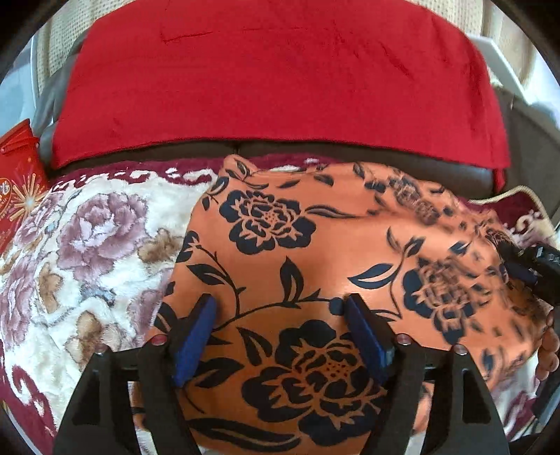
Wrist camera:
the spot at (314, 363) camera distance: 93 millimeters
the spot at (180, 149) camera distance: 316 millimeters
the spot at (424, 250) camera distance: 137 millimeters
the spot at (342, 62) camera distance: 274 millimeters
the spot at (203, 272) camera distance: 125 millimeters
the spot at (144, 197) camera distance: 226 millimeters
